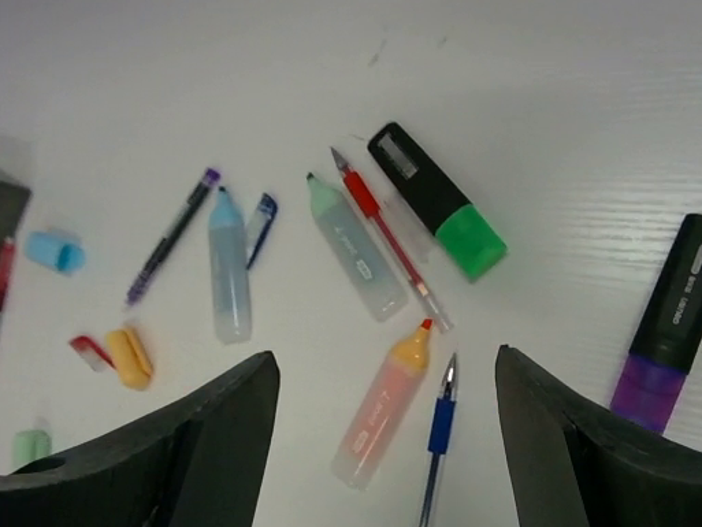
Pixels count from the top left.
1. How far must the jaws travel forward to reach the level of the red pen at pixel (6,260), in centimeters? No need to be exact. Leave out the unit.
22
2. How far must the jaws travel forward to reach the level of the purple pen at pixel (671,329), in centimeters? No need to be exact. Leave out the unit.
6
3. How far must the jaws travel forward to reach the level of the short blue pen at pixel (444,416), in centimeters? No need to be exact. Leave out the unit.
5
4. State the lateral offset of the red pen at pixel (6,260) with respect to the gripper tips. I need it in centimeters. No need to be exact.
32 left
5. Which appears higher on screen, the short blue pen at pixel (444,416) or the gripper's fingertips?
The gripper's fingertips.
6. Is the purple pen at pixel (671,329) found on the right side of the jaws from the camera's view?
Yes.
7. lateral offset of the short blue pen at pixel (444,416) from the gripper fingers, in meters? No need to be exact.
0.03 right
